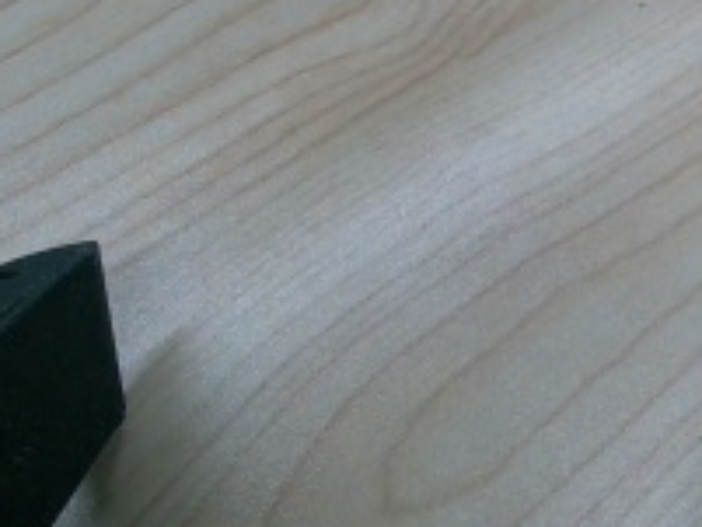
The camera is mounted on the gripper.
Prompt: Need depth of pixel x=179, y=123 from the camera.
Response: 116 millimetres.

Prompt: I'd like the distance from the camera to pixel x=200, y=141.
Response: 114 millimetres.

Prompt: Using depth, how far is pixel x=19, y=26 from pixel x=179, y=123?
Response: 34 millimetres.

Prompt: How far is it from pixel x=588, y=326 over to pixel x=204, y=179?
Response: 58 millimetres.

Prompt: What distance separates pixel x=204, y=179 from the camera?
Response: 111 millimetres.

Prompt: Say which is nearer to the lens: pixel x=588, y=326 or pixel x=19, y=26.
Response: Pixel x=588, y=326.

